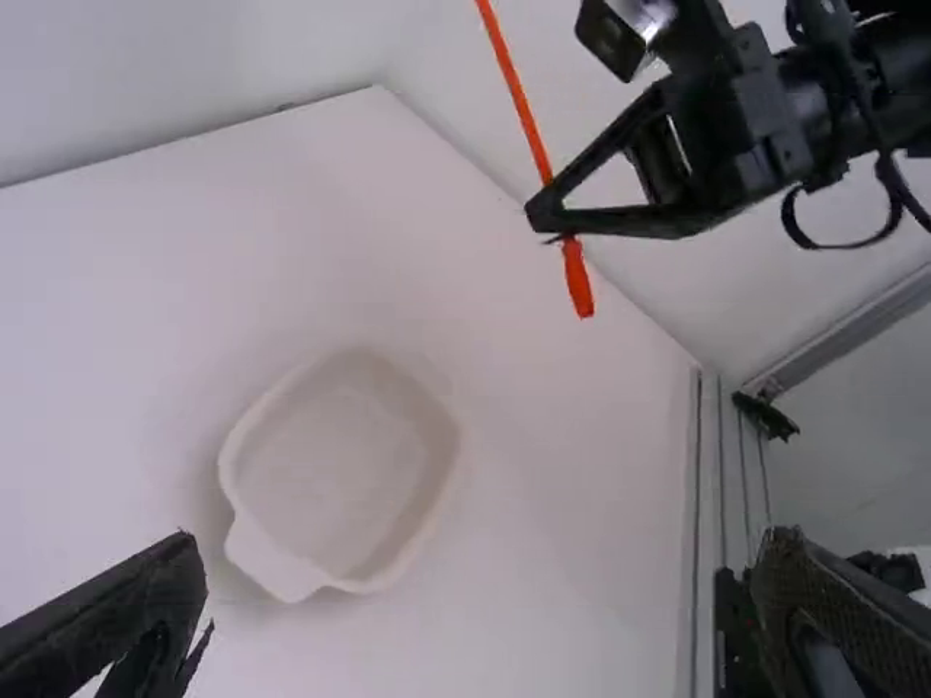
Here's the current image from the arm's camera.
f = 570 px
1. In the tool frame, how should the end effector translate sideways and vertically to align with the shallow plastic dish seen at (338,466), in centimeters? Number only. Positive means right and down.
(-10.6, 19.2)
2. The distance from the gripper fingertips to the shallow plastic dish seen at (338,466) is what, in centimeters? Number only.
35.4
